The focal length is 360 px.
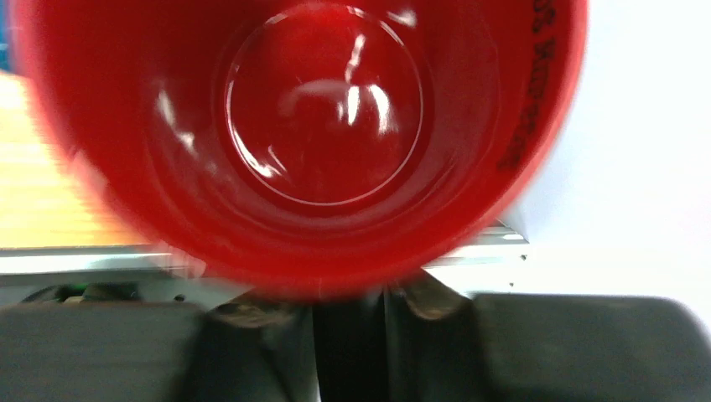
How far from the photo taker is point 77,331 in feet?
0.108

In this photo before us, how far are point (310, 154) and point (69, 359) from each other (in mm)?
109

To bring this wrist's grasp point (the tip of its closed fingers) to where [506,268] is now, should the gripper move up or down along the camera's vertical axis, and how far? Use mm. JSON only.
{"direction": "down", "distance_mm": 40}

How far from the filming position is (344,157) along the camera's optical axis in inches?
5.35

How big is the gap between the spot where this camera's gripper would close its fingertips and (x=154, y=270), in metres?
0.127

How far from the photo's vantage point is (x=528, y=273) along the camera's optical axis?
0.305 metres

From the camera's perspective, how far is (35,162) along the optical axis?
0.167 metres

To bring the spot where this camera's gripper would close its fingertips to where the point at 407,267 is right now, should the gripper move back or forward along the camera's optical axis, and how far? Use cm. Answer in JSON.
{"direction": "back", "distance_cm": 7.5}

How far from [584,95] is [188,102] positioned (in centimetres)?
24.6

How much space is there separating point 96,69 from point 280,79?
62 mm

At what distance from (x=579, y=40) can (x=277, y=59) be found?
0.098 meters

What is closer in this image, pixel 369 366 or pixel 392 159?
pixel 369 366

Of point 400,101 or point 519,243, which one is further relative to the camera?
point 519,243

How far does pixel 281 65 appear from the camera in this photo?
133 mm

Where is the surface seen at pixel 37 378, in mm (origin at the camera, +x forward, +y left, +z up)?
(31, 27, -15)

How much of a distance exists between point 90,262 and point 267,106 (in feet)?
0.485

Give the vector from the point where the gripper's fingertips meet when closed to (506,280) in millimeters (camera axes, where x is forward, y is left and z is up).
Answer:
(154, -137, -51)

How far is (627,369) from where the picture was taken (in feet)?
0.100

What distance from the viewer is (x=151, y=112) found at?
0.100m

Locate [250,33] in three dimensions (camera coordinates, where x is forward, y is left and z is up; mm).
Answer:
(129, 37, 60)

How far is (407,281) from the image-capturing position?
0.303ft

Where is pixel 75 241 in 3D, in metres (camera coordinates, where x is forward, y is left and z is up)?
(0.189, 0.147, -0.023)

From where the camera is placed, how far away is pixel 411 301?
0.253ft

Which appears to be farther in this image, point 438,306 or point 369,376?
point 369,376

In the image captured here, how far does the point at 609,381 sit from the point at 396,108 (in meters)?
0.115

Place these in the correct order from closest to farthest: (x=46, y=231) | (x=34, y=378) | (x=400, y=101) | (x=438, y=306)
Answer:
(x=34, y=378), (x=438, y=306), (x=400, y=101), (x=46, y=231)

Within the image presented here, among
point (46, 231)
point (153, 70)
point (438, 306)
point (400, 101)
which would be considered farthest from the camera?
point (46, 231)
